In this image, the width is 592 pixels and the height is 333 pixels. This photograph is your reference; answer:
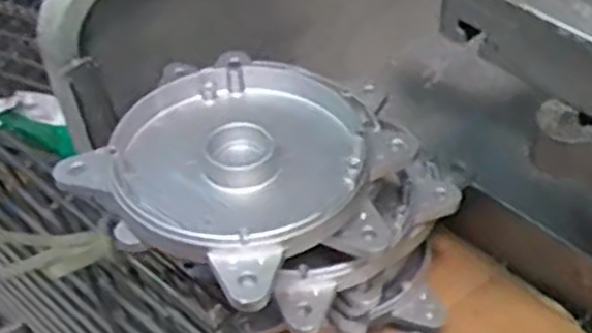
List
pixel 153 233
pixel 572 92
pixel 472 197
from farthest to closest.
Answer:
pixel 472 197
pixel 153 233
pixel 572 92

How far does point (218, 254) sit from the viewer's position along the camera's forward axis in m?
0.398

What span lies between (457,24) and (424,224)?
0.150m

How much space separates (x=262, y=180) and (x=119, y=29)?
16.1 centimetres

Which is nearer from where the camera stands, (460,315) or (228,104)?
(228,104)

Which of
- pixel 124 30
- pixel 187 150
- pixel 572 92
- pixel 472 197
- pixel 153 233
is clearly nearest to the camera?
pixel 572 92

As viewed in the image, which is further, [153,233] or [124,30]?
[124,30]

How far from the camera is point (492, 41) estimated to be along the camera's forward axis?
39.5 cm

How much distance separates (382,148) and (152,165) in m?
0.131

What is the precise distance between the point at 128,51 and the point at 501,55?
25.6cm

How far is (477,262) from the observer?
2.023ft

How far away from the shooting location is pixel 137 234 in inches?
16.97

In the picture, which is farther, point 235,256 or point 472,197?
point 472,197

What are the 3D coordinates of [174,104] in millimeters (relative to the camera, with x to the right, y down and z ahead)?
(-72, -36, 491)

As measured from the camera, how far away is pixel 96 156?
44.7cm

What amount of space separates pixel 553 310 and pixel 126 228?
12.53 inches

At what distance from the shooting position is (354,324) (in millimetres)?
520

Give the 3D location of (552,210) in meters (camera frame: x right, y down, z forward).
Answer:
(0.185, 0.032, 0.582)

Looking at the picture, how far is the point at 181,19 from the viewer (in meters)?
0.577

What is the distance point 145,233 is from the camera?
0.425 meters

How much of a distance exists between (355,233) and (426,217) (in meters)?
0.083

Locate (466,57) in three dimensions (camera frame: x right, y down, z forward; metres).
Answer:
(0.143, -0.091, 0.684)

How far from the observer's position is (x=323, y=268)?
45.7cm
